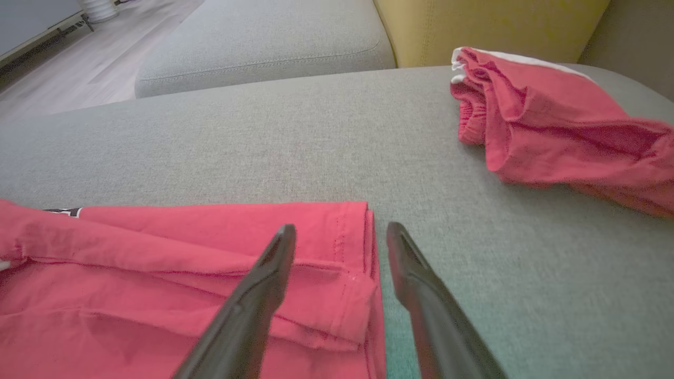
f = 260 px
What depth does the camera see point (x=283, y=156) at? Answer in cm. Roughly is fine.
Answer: 23
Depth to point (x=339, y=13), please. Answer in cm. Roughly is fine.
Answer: 56
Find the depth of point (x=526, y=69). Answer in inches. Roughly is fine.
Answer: 9
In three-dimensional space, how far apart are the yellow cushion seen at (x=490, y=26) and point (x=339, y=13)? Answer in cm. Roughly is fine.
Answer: 32
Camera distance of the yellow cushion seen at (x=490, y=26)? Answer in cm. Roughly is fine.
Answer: 39
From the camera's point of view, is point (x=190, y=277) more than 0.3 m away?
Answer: Nope.
